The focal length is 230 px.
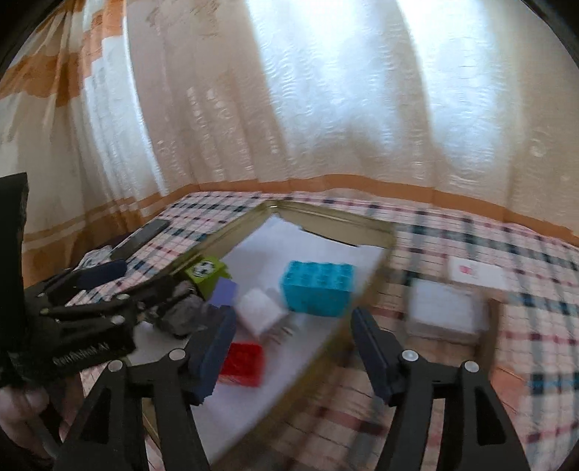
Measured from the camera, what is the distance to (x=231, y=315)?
0.335 ft

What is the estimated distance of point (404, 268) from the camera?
9.53 inches

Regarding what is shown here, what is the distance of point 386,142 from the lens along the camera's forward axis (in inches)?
13.02

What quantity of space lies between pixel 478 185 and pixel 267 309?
37.8cm

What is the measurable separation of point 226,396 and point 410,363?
0.485 feet

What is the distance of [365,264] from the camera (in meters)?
0.251

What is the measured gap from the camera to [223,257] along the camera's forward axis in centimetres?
30.0

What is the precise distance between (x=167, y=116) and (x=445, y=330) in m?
0.705

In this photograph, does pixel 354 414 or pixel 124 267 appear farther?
pixel 124 267

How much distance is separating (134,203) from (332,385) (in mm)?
986

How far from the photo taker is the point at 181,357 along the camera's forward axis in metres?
0.068

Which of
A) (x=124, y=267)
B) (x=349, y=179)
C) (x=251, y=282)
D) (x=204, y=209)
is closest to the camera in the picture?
(x=124, y=267)

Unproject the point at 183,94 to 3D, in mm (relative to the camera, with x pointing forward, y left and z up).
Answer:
(438, 261, 355)

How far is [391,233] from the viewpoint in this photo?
233 mm

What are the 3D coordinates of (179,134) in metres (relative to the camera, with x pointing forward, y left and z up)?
(0.524, 0.298, 0.278)

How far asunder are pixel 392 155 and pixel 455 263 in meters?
0.216

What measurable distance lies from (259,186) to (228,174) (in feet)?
0.315

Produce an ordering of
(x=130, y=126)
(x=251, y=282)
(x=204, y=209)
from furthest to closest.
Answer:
(x=130, y=126)
(x=204, y=209)
(x=251, y=282)

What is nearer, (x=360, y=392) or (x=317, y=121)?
(x=360, y=392)

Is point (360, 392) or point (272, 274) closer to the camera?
point (360, 392)

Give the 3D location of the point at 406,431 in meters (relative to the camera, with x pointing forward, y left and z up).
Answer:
(0.037, -0.031, -0.051)

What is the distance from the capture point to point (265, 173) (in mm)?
485

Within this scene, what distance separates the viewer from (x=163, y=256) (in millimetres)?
358
